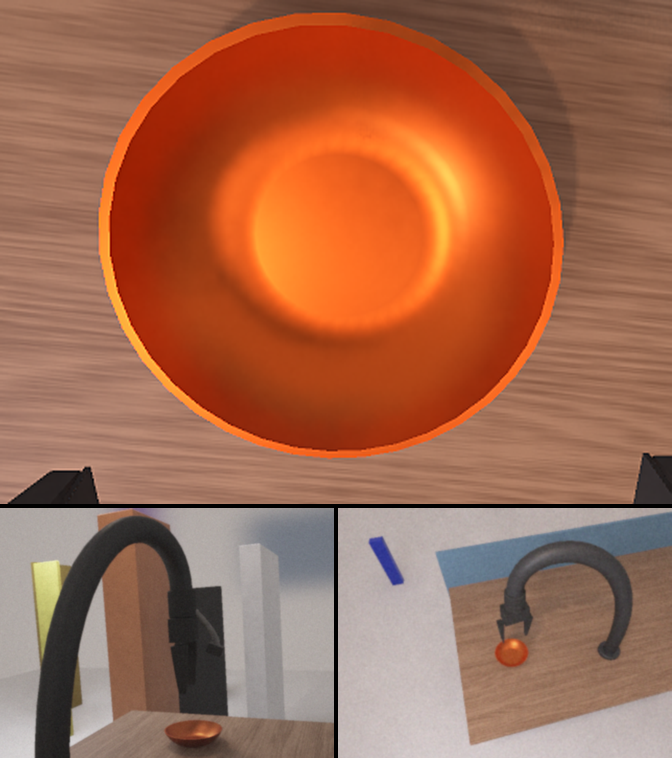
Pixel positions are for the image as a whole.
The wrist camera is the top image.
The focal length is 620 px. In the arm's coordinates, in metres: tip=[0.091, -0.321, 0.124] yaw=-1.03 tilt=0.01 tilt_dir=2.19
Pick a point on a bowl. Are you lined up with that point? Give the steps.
Bowl: at (330, 235)
Spot straight below the gripper: (372, 253)
Gap right in the image ~ -0.014 m
Gap up in the image ~ 0.007 m
Image right, in the arm's axes = (cos(yaw), sin(yaw)) = (cos(-1.03), sin(-1.03)) = (0.515, -0.857)
Image up, in the arm's axes = (-sin(yaw), cos(yaw)) = (0.857, 0.515)
Move = gap right * image right + gap up * image up = -0.014 * (0.515, -0.857) + 0.007 * (0.857, 0.515) = (-0.001, 0.016) m
Goal = tip + move = (0.091, -0.321) + (-0.001, 0.016) = (0.090, -0.305) m
Distance to move = sqrt((-0.001)**2 + 0.016**2) = 0.016 m
Lined up (within 0.02 m)? 0.016 < 0.02, so yes
